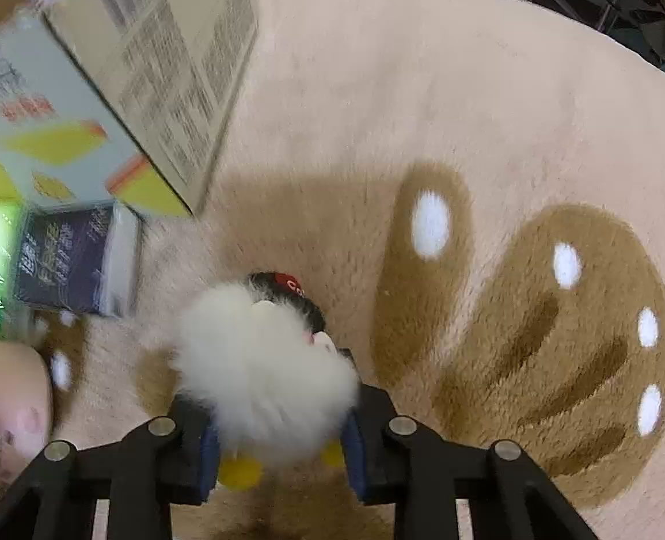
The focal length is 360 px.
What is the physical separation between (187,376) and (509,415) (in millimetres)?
126

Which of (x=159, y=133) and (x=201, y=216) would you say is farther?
(x=201, y=216)

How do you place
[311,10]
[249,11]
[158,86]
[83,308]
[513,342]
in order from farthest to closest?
1. [311,10]
2. [249,11]
3. [513,342]
4. [83,308]
5. [158,86]

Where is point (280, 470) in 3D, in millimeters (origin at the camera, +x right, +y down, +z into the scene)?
(-18, 79, 123)

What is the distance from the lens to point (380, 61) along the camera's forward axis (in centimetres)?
17.4

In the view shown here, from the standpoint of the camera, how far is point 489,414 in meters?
0.128

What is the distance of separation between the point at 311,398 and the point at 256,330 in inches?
0.93

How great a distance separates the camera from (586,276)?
5.60 inches

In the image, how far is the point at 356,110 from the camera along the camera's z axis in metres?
0.164

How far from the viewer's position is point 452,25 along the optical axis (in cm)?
18.8

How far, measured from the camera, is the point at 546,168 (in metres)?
0.156

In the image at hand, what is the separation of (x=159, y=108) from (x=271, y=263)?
0.075 metres

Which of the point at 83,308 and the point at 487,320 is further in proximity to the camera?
the point at 487,320

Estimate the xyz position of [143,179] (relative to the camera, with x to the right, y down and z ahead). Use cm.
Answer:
(-6.5, -3.2, 10.8)

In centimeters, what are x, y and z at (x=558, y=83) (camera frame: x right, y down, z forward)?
(15.5, -12.0, 17.6)

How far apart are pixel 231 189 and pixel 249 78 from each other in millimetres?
72

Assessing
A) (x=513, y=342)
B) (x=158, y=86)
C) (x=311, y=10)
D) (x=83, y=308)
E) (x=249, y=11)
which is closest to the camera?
(x=158, y=86)

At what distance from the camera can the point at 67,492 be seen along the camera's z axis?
46 millimetres

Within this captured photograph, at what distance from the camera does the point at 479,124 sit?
16.3 centimetres

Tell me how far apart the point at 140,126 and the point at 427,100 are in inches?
5.51

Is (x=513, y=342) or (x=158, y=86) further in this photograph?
(x=513, y=342)

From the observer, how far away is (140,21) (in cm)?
7.2

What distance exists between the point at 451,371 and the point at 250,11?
0.679 ft
